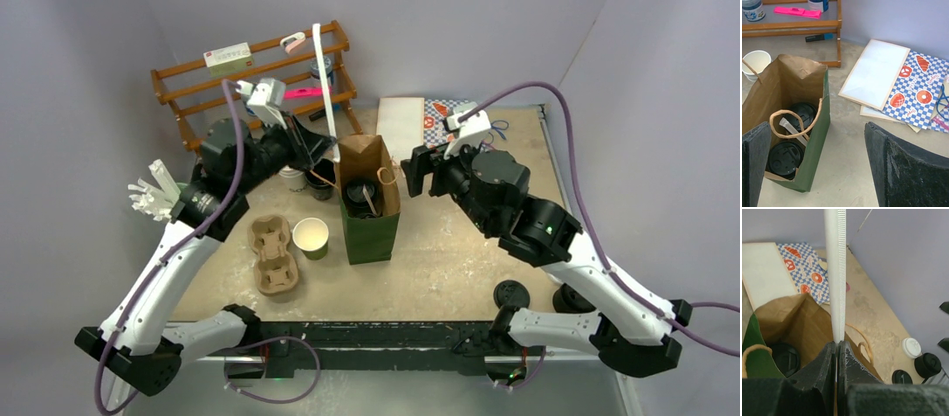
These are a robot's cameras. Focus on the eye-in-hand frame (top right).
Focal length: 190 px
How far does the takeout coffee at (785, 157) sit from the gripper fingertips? 290 millimetres.
